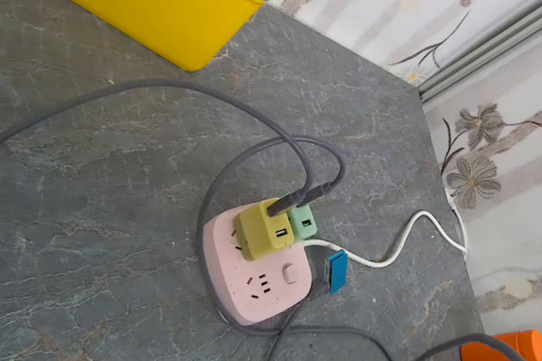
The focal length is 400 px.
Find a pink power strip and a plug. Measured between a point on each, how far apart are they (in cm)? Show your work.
Pink power strip: at (258, 287), depth ~ 35.4 cm
Plug: at (262, 233), depth ~ 33.1 cm
Difference in the image plane ~ 4.9 cm
Depth difference = 35.4 - 33.1 = 2.3 cm
Total distance = sqrt(difference in the image plane**2 + depth difference**2) = sqrt(4.9**2 + 2.3**2) = 5.4 cm
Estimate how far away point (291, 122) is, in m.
0.512
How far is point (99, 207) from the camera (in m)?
0.309
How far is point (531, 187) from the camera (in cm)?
74.0
